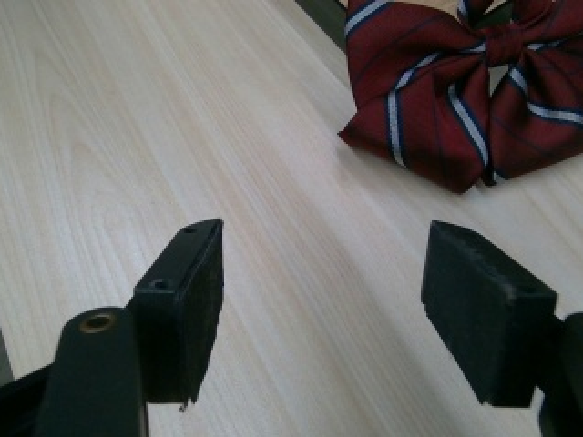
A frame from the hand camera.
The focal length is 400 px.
From where the camera stands, is the point at [226, 314] or the point at [194, 66] closer?
A: the point at [194, 66]
B: the point at [226, 314]
B

Is the point at [378, 30] or is the point at [503, 275] the farther one from the camera?
A: the point at [378, 30]
B: the point at [503, 275]
A

the point at [436, 199] further than 4 inches from cam
A: Yes
B: No
A

If I'm looking through this camera, how far away is the point at [409, 366]?
A: 7 inches
B: 13 inches
A

Guess how far the point at [441, 142] is from the lens.
A: 7 inches
B: 4 inches
A

Length of the straight line joining the point at [194, 66] and the point at [441, 142]?
A: 12 inches
B: 6 inches
B

